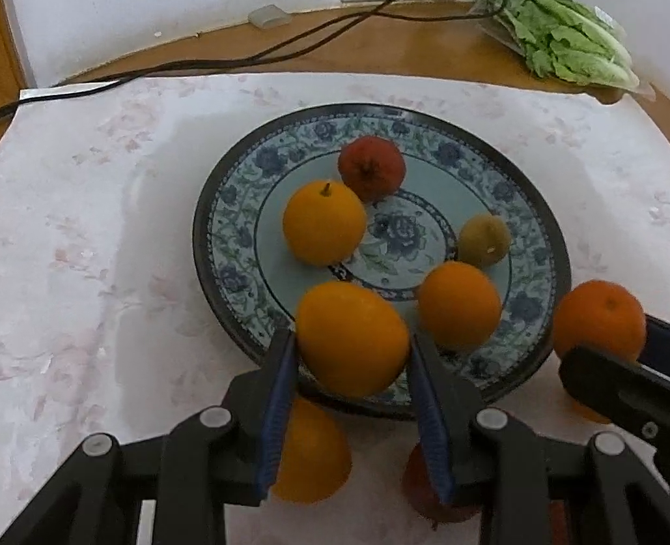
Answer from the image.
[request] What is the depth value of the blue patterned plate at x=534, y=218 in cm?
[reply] 19.0 cm
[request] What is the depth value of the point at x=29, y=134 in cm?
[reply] 20.9 cm
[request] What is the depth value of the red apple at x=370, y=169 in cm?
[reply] 17.4 cm
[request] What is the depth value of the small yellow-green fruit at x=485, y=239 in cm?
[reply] 16.6 cm
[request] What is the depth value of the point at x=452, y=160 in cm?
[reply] 21.5 cm
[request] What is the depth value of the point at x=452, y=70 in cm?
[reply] 30.8 cm
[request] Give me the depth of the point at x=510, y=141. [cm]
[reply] 25.1 cm
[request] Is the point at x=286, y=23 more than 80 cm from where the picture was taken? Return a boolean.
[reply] false
